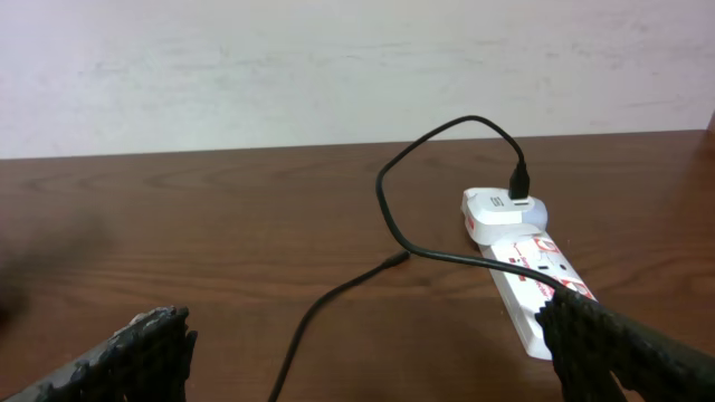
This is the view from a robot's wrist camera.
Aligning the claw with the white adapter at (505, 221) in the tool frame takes 0.14 metres to the right and 0.08 metres down.
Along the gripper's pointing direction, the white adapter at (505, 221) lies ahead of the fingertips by 0.22 metres.
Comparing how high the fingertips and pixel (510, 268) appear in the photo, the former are lower.
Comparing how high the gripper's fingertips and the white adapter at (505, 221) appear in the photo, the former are lower.
